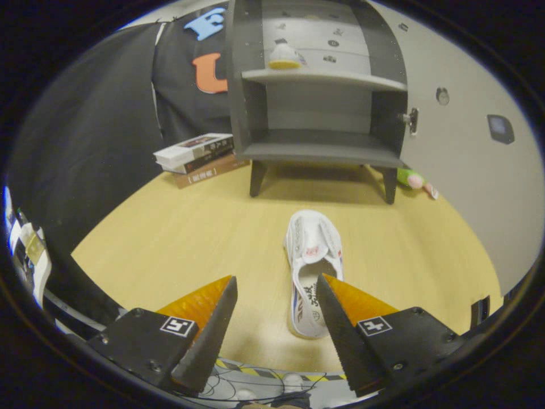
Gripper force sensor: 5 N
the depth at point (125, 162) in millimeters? 712
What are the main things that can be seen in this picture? A white shoe, a grey cabinet, a stack of books, a black cloth with letters, a wood-coloured table and two gripper fingers are in view.
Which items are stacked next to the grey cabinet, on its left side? A stack of books
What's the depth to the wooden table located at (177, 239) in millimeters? 322
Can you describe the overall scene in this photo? A wide-angle camera looks over two gripper fingers at a light wood-coloured surface with a white shoe on it. Behind the shoe is a grey open cabinet on legs, with some books beside it. A black cloth with colourful letters hangs in the background on the left.
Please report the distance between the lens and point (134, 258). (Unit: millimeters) 271
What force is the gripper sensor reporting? The gripper force sensor reports 5 N.
